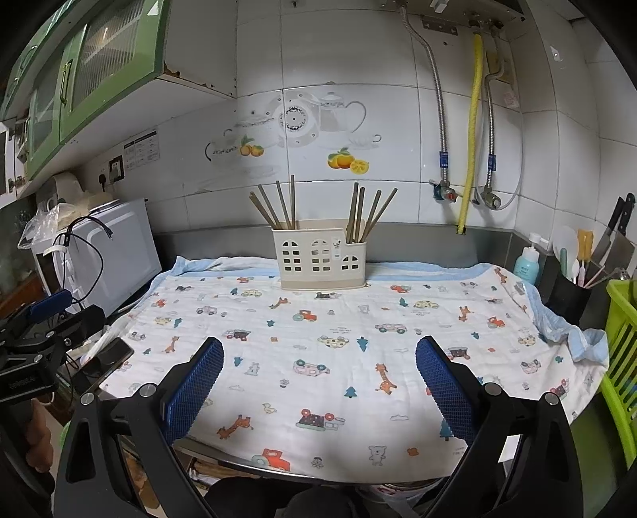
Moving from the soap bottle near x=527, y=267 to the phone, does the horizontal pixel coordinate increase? No.
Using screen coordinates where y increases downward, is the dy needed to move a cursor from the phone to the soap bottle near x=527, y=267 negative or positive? Negative.
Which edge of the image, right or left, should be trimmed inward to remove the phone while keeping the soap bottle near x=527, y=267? Left.
